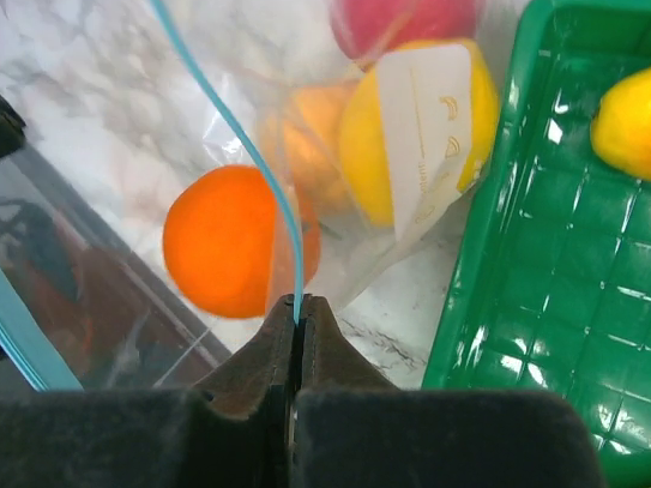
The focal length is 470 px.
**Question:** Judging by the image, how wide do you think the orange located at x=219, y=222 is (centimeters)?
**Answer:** That'd be about 4.9 centimeters.

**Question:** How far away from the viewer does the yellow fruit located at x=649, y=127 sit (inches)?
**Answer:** It's 7.6 inches away.

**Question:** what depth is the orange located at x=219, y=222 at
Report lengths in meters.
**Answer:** It's about 0.199 meters away.

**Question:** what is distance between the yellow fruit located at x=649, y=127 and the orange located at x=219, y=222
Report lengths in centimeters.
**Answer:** Estimated: 18.4 centimeters.

